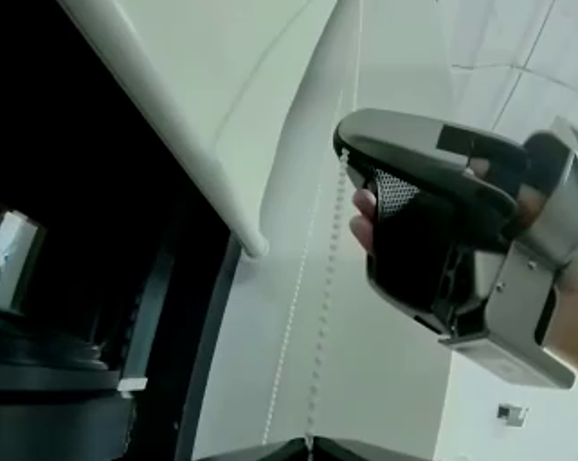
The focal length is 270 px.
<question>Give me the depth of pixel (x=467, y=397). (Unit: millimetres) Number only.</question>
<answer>1374</answer>
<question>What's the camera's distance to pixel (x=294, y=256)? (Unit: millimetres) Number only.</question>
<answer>277</answer>
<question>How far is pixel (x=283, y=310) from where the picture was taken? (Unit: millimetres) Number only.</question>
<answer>253</answer>
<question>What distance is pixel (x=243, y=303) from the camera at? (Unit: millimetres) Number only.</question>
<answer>259</answer>
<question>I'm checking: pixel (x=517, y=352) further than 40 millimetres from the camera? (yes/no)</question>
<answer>yes</answer>
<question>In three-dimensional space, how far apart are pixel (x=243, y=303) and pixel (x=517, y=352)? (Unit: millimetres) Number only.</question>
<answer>227</answer>
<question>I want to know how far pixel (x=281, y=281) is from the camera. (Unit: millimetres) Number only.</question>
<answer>266</answer>
